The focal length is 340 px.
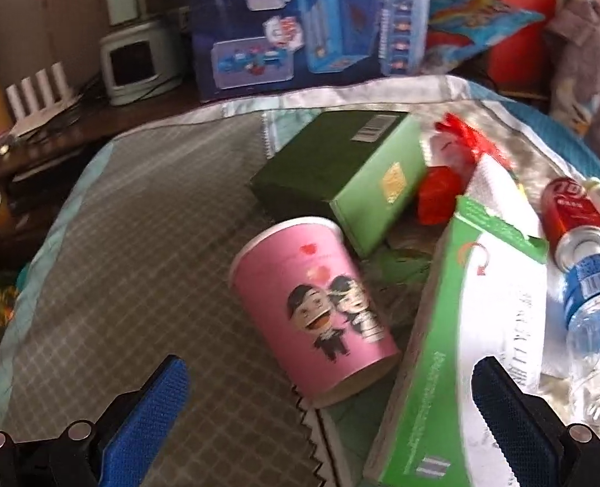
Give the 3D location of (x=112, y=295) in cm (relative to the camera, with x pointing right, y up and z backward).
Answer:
(-15.3, -4.0, -24.8)

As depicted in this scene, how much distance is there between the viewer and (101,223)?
12.92 inches

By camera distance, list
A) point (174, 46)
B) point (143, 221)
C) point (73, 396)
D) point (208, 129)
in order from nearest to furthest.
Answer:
1. point (73, 396)
2. point (143, 221)
3. point (208, 129)
4. point (174, 46)

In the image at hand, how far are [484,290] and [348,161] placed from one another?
11.3 centimetres

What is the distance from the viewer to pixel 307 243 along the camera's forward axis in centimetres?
17.6

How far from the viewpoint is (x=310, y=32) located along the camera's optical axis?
1.647 ft

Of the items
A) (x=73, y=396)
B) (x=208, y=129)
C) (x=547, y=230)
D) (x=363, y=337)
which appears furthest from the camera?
(x=208, y=129)

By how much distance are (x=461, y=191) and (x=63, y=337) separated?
342 millimetres

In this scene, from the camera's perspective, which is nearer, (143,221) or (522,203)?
(522,203)

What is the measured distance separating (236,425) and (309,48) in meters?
0.561

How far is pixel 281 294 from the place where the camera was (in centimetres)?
16.4

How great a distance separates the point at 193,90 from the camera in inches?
24.74

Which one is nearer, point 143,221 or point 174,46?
point 143,221

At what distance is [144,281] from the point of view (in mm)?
258

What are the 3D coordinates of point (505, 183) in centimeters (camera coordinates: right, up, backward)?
(15.2, 4.8, -22.1)

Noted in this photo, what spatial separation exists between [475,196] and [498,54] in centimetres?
66.6

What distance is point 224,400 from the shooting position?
0.612ft

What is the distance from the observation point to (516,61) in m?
0.624

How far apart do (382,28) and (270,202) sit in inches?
18.44

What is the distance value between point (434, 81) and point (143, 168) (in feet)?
1.561

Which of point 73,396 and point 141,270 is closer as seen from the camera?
point 73,396

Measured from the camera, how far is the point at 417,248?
0.251m

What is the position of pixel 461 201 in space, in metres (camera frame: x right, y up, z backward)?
(0.092, 0.026, -0.181)
